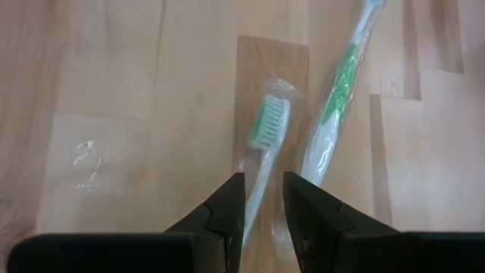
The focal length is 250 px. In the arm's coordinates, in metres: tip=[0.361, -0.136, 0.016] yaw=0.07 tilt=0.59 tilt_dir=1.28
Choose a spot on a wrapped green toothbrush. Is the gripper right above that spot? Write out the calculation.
Wrapped green toothbrush: pixel (265, 162)
Going straight down, the gripper lands at: (252, 182)
Error right in the image ≈ 0.007 m
Error up in the image ≈ 0.012 m
Image right, in the arm's axes = (cos(yaw), sin(yaw)) = (cos(0.07), sin(0.07)) = (0.998, 0.070)
Image up, in the arm's axes = (-sin(yaw), cos(yaw)) = (-0.070, 0.998)
Move = error right × image right + error up × image up = 0.007 × (0.998, 0.070) + 0.012 × (-0.070, 0.998) = (0.006, 0.012) m
Goal = tip + move = (0.361, -0.136) + (0.006, 0.012) = (0.367, -0.124) m
Distance to move = √(0.006² + 0.012²) = 0.013 m
Lined up (within 0.02 m)? 0.013 < 0.02, so yes
